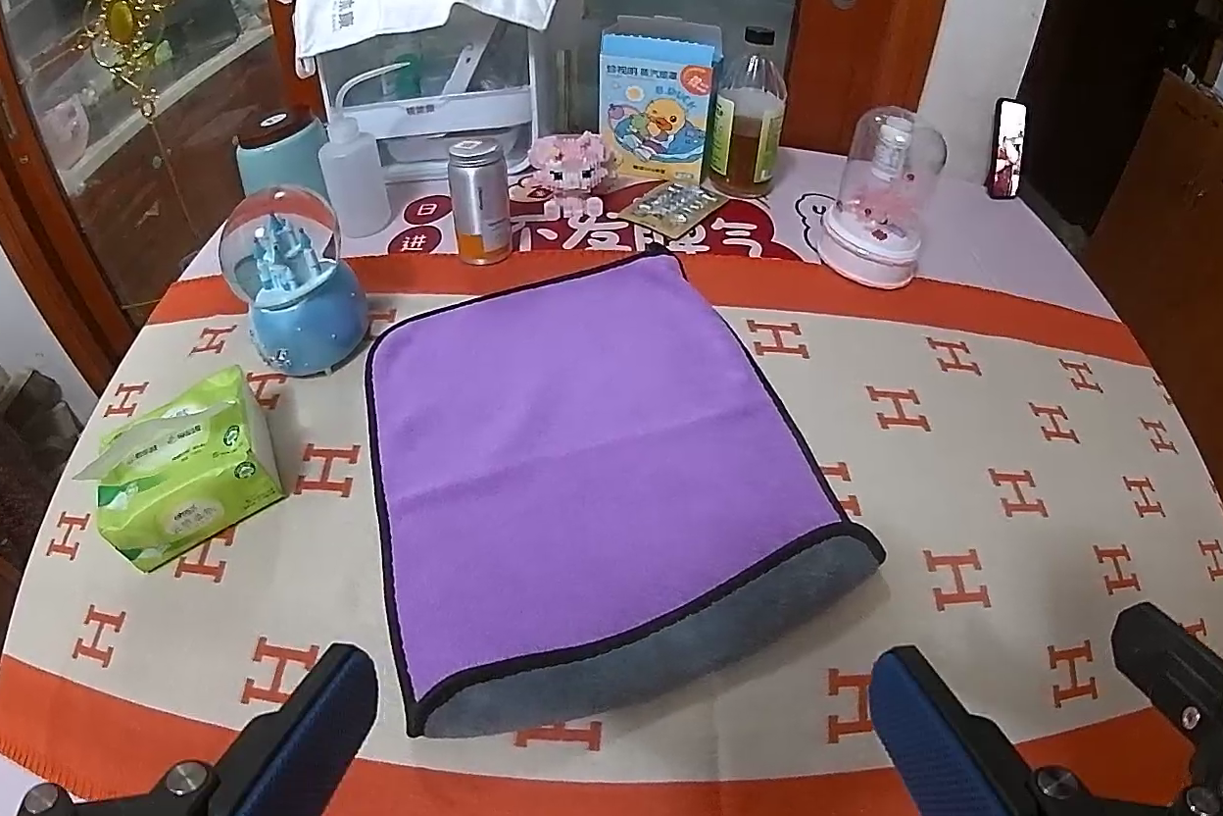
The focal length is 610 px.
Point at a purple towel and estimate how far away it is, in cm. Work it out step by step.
Position in the image: (582, 465)
Edges: (381, 548), (802, 436)
Size in the image = √((802 - 381)² + (548 - 436)²) = 436 px
True size ≈ 29.5 cm
Distance from the camera = focal length · true size / size in the image = 610 · 29.5 / 436 = 41.3 cm
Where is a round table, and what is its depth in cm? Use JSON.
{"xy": [1013, 445], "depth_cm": 42.8}
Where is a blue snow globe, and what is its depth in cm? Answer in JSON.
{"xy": [298, 288], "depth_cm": 39.5}
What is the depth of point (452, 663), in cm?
32.0
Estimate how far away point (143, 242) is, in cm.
108.2
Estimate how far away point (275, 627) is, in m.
0.327
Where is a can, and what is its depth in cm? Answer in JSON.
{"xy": [479, 203], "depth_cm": 47.7}
